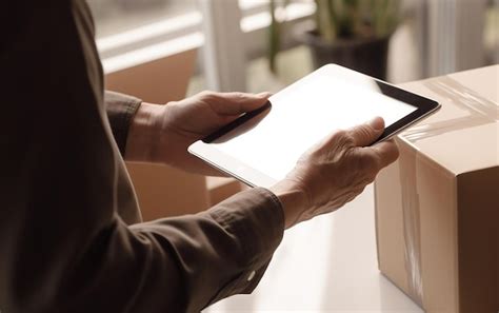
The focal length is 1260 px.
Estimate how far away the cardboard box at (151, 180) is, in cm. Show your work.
Edges: (150, 62), (188, 213)
True span ≈ 22.0 cm
Apparent span = √((188 - 150)² + (213 - 62)²) = 156 px
Distance from the camera = focal length × true span / apparent span = 1260 × 22.0 / 156 = 177.7 cm
